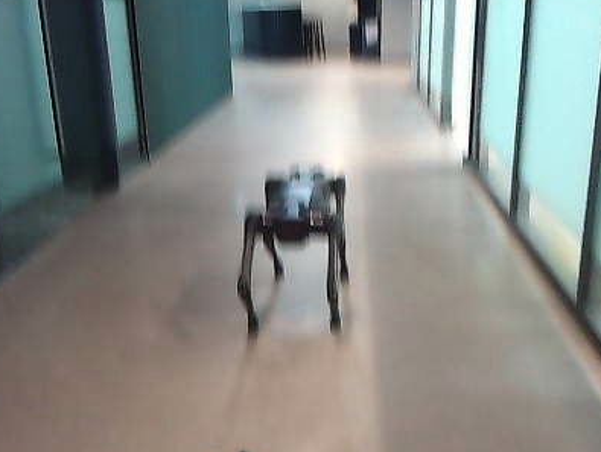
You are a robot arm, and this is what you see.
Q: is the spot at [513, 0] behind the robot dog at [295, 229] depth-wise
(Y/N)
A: Y
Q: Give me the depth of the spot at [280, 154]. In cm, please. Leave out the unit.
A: 446.5
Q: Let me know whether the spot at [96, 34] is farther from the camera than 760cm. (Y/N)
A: N
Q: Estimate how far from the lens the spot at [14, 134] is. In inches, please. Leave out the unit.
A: 110.6
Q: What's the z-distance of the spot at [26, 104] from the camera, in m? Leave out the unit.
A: 2.902
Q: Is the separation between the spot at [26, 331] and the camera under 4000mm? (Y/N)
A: Y
